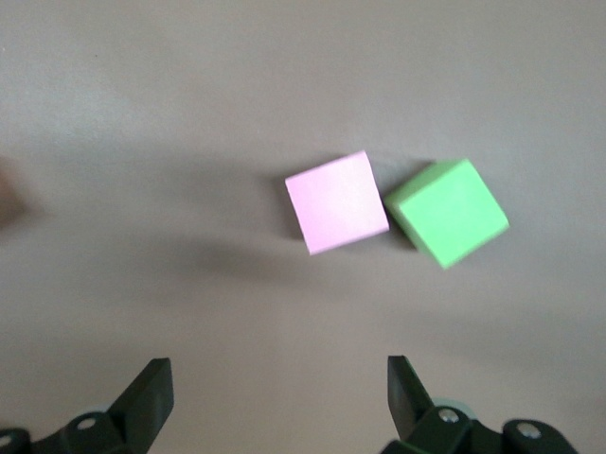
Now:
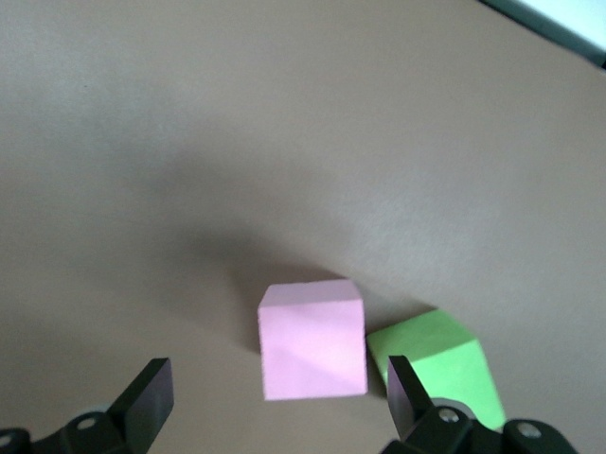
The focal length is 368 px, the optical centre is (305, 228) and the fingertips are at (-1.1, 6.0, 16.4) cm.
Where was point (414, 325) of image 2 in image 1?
[419, 176]
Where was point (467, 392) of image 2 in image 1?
[469, 206]
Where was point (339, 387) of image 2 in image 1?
[366, 227]
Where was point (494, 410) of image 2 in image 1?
[496, 213]
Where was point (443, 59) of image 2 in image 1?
out of view
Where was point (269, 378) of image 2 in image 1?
[308, 235]
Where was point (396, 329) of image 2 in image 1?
[404, 184]
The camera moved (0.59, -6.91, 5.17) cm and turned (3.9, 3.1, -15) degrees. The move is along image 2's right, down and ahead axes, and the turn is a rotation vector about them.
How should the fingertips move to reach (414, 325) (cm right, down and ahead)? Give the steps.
In image 1: (419, 176)
Lens distortion: small
Corrected for the turn = (419, 176) rotated by (-3.9, -3.1, 15) degrees = (403, 230)
Parallax in y = 230 − 325 = -95 px
Pixels from centre = 230 − 228 = 2 px
Depth = (focal length × move down − pixels from centre × move ahead) / parallax = (368 × (-6.91) − 2 × 5.17) / (-95) = (-2542.88 − 10.34) / (-95) = -2553.22 / (-95) = 26.9 cm
Right of the camera = (x − centre x) × depth / focal length = (414 − 305) × 26.9 / 368 = 8.0 cm
Down from the camera = (y − centre y) × depth / focal length = (325 − 228) × 26.9 / 368 = 7.1 cm
From the fingertips = (right, down, depth) − fingertips = (8.0, 7.1, 26.9) − (-1.1, 6.0, 16.4) = (9.1, 1.1, 10.5) cm
Between the fingers? no
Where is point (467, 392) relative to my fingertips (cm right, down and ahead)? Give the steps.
In image 1: (469, 206)
Lens distortion: small
Corrected for the turn = (469, 206) rotated by (-3.9, -3.1, 15) degrees = (443, 271)
Parallax in y = 271 − 392 = -121 px
Pixels from centre = 271 − 228 = 43 px
Depth = (focal length × move down − pixels from centre × move ahead) / parallax = (368 × (-6.91) − 43 × 5.17) / (-121) = (-2542.88 − 222.31) / (-121) = -2765.19 / (-121) = 22.9 cm
Right of the camera ≈ 10.2 cm
Down from the camera ≈ 10.3 cm
From the fingertips = (right, down, depth) − fingertips = (10.2, 10.3, 22.9) − (-1.1, 6.0, 16.4) = (11.3, 4.3, 6.5) cm
Between the fingers? no
